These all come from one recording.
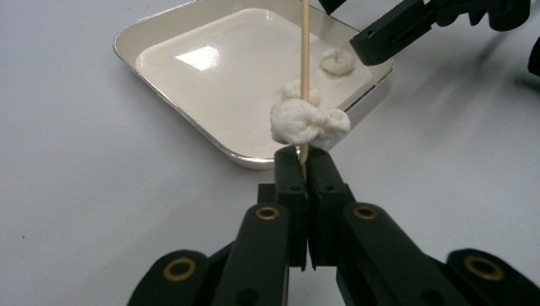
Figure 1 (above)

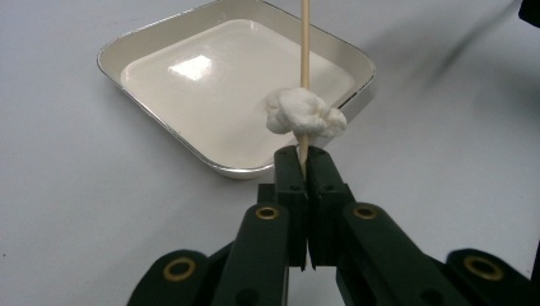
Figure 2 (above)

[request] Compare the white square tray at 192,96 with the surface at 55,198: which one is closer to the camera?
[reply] The surface at 55,198.
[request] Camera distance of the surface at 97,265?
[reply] 119 millimeters.
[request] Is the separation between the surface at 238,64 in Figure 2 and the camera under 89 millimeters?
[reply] No.
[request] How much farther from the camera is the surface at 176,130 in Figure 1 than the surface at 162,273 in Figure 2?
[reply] 106 millimeters.
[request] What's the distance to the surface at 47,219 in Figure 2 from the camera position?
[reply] 129 millimeters.
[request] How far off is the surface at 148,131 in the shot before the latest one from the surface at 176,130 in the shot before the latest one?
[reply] 16 millimeters.
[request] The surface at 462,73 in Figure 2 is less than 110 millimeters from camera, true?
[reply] No.
